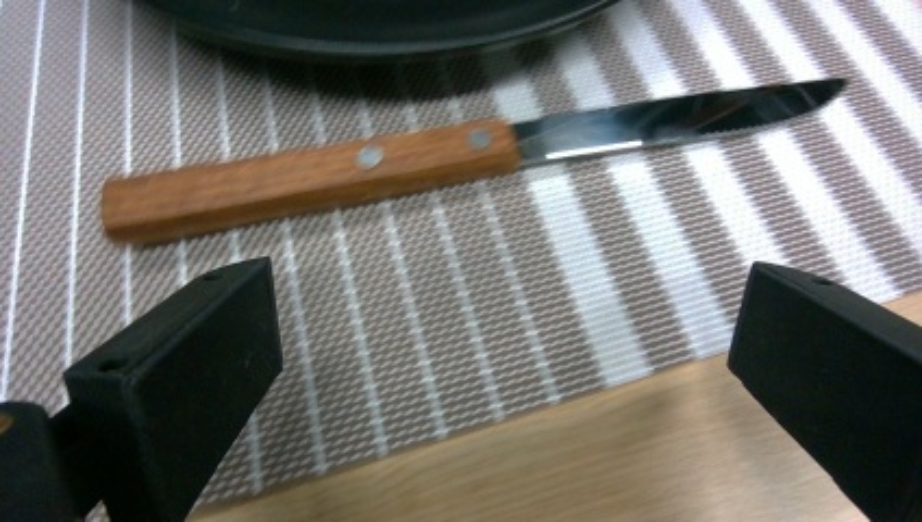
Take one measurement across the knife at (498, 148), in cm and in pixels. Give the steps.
Real span ≈ 19.9 cm
Endpoints: (102, 217), (839, 90)
Span in pixels = √((839 − 102)² + (217 − 90)²) = 748 px
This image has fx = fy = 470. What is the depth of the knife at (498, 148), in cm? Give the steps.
Depth = focal length × real span ÷ span in pixels = 470 × 19.9 ÷ 748 = 12.5 cm
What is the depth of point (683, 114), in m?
0.13
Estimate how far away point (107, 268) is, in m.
0.11
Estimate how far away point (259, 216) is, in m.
0.11
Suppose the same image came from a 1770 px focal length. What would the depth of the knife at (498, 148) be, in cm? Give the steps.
Depth = focal length × real span ÷ span in pixels = 1770 × 19.9 ÷ 748 = 47.1 cm
